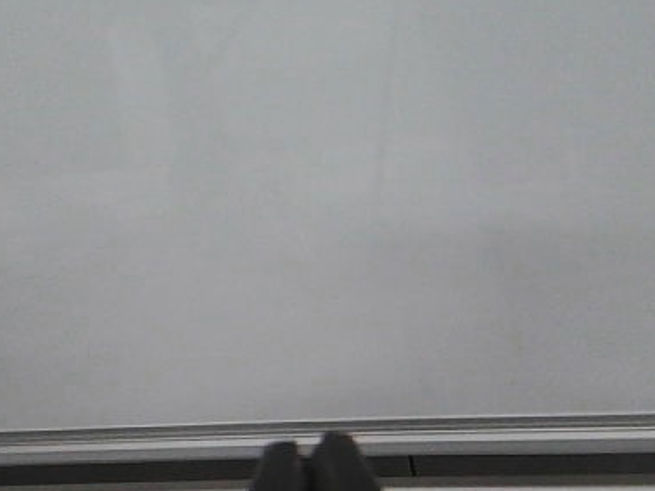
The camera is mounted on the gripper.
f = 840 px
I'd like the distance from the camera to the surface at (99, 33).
Approximately 29 cm.
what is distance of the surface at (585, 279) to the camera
Approximately 32 cm.
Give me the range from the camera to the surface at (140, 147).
Approximately 31 cm.
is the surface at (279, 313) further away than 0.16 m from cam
Yes.
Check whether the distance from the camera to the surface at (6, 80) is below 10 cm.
No.
